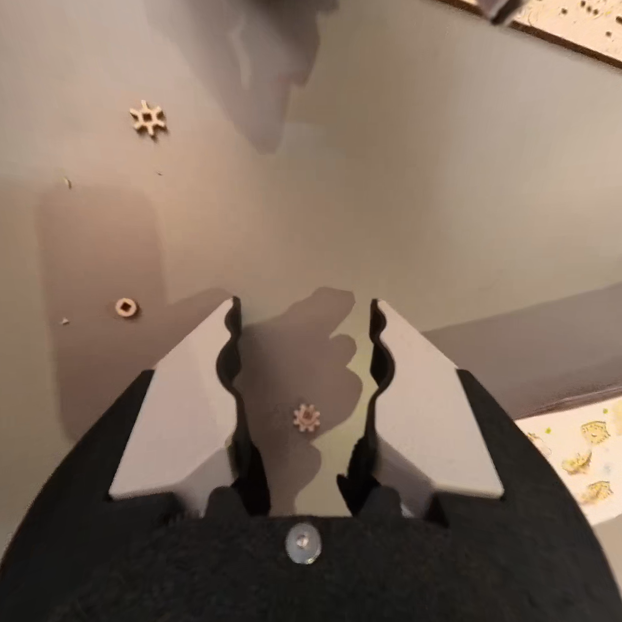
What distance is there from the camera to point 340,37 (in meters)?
0.172

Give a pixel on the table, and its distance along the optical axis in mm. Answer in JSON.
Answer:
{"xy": [418, 203], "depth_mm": 179}

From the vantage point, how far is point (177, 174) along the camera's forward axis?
0.155 metres

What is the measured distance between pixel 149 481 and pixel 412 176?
18.5 centimetres

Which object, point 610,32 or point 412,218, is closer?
point 412,218

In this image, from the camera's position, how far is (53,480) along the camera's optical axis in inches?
2.35

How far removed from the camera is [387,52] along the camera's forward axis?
0.580 feet

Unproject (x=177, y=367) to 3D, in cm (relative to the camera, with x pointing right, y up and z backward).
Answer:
(-4.0, -1.7, -9.1)

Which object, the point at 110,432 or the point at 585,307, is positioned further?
the point at 585,307

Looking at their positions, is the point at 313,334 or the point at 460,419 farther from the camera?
the point at 313,334

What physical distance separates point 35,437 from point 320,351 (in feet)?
0.469

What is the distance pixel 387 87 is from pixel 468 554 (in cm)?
20.6

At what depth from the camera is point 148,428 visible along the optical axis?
71 millimetres

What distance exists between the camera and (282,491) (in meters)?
0.160

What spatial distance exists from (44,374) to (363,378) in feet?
0.517

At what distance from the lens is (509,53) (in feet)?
0.625

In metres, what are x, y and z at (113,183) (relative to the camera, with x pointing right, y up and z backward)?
(-0.094, 0.060, -0.150)

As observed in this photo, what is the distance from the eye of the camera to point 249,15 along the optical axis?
16.3cm
